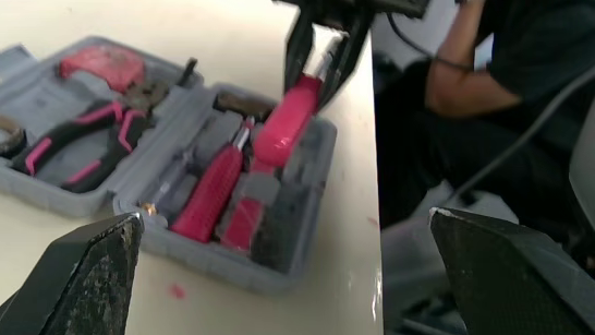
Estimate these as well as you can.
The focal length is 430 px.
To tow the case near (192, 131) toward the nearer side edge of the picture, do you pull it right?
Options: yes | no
no
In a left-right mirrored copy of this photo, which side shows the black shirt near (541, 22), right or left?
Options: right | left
left
